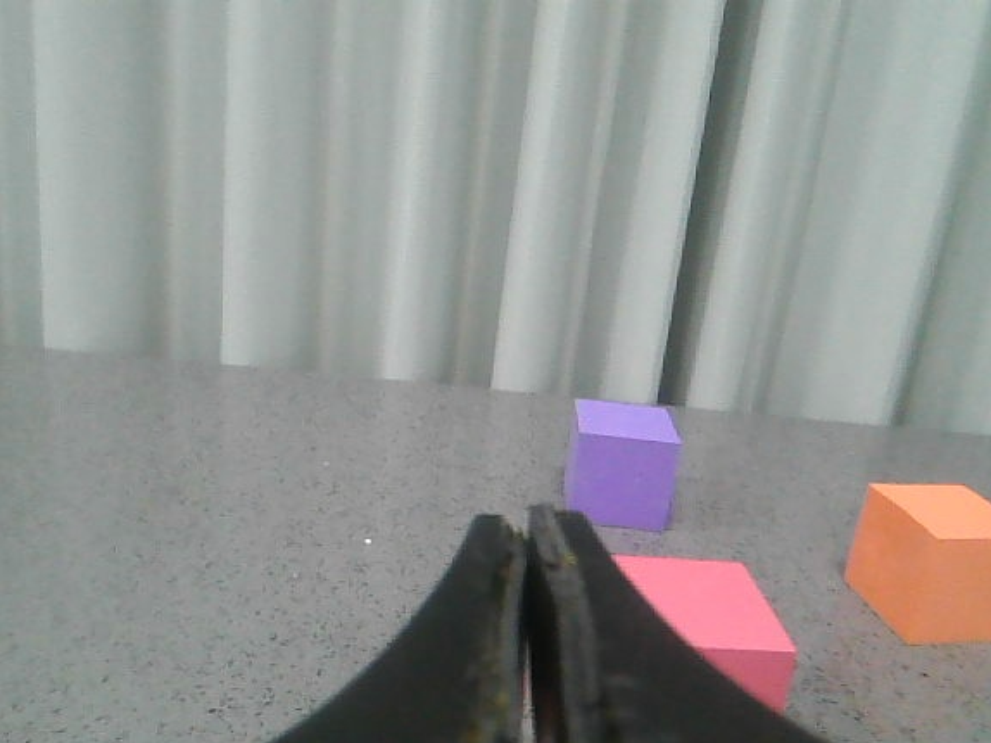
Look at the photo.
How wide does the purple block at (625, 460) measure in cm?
6.4

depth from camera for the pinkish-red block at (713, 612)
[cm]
32.6

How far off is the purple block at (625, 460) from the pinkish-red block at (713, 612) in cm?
17.9

